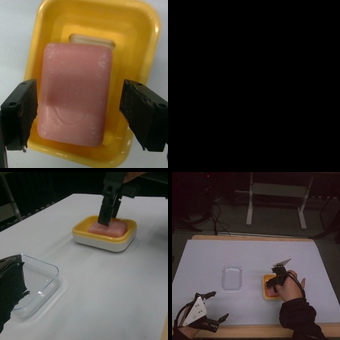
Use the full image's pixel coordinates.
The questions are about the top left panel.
Prompt: How far do you reckon the yellow dish at (147,31) is from the pink soap at (75,92)?
Response: ~7.0 centimetres

Prompt: What gripper opening do I need for the pink soap at (75,92)?
Response: ~4.2 centimetres

